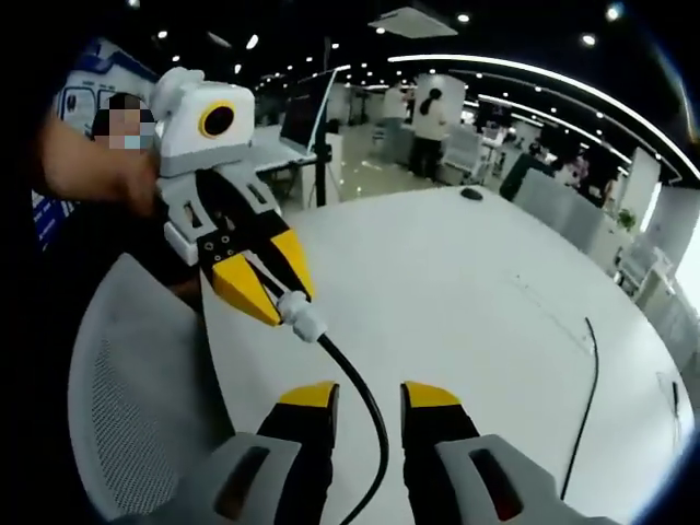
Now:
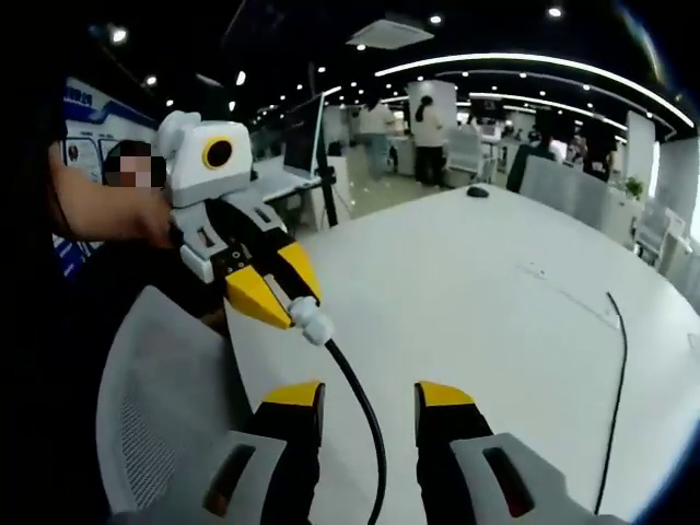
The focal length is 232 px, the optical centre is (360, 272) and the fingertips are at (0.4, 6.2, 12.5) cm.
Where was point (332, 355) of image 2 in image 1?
[327, 351]
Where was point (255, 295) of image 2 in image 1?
[243, 288]
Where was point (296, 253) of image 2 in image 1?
[290, 242]
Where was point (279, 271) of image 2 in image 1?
[270, 260]
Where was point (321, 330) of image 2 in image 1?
[311, 326]
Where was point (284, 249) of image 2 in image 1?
[278, 238]
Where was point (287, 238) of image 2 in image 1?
[281, 225]
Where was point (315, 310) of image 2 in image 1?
[305, 305]
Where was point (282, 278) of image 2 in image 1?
[273, 268]
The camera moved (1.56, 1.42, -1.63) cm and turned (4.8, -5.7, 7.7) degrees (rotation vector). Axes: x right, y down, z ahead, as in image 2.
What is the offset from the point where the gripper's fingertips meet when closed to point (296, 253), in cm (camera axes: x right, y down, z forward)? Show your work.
Match in image 1: (290, 242)
Lens distortion: small
Corrected for the turn = (290, 242) rotated by (-4.8, 5.7, -7.7) degrees = (313, 270)
Disparity in x = 313 − 296 = 17 px
Pixels from centre = 313 − 360 = -47 px
Depth = (focal length × move right − pixels from centre × move ahead) ÷ disparity = (232 × 1.56 − (-47) × (-1.63)) ÷ 17 = (361.92 − 76.61) ÷ 17 = 285.31 ÷ 17 = 16.8 cm
Right of the camera = (x − centre x) × depth ÷ focal length = (296 − 360) × 16.8 ÷ 232 = -4.6 cm
Down from the camera = (y − centre y) × depth ÷ focal length = (253 − 272) × 16.8 ÷ 232 = -1.4 cm
From the fingertips = (right, down, depth) − fingertips = (-4.6, -1.4, 16.8) − (0.4, 6.2, 12.5) = (-5.0, -7.6, 4.3) cm
Between the fingers? no
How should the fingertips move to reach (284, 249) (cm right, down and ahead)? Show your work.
Match in image 1: (278, 238)
Lens distortion: small
Corrected for the turn = (278, 238) rotated by (-4.8, 5.7, -7.7) degrees = (301, 268)
Disparity in y = 268 − 249 = 19 px
Pixels from centre = 268 − 272 = -4 px
Depth = (focal length × move down − pixels from centre × move ahead) ÷ disparity = (232 × 1.42 − (-4) × (-1.63)) ÷ 19 = (329.44 − 6.52) ÷ 19 = 322.92 ÷ 19 = 17.0 cm
Right of the camera ≈ -5.7 cm
Down from the camera ≈ -1.7 cm
From the fingertips = (right, down, depth) − fingertips = (-5.7, -1.7, 17.0) − (0.4, 6.2, 12.5) = (-6.1, -7.9, 4.5) cm
Between the fingers? no
